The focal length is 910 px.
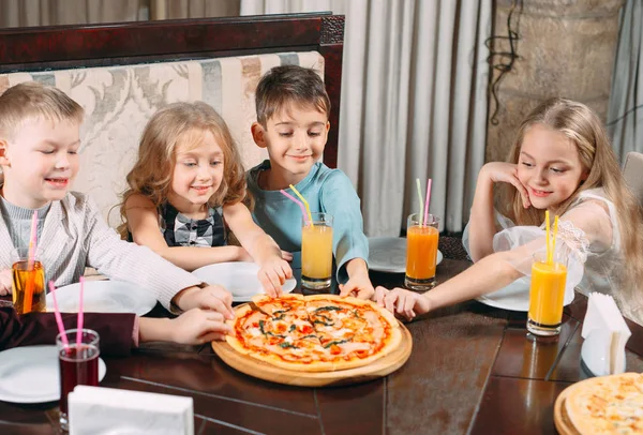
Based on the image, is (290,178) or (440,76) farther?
(440,76)

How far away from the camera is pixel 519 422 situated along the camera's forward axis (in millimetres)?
1438

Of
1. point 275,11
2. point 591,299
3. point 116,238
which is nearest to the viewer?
point 591,299

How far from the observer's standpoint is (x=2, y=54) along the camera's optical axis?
2092 millimetres

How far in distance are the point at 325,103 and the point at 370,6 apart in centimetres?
155

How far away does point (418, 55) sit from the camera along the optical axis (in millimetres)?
3846

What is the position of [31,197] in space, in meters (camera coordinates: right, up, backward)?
(-0.62, 0.04, -1.93)

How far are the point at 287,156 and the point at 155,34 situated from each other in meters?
0.46

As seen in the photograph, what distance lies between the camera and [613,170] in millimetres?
2186

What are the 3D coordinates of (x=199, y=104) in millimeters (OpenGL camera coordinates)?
(-300, 279, -2250)

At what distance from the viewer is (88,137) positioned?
7.09 ft

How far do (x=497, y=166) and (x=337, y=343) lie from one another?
847 mm

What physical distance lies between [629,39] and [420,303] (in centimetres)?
238

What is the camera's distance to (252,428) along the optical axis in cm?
140

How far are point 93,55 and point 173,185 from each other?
39 centimetres

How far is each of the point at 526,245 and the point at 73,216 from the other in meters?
1.01

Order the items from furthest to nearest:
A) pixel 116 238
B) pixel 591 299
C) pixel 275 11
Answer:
1. pixel 275 11
2. pixel 116 238
3. pixel 591 299

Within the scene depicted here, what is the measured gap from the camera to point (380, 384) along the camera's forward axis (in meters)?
1.55

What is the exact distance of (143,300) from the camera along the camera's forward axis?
188 cm

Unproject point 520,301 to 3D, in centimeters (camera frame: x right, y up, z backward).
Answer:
(42, -18, -192)

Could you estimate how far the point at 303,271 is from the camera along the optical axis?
202 cm

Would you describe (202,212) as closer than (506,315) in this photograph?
No

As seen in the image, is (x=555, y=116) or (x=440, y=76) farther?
(x=440, y=76)
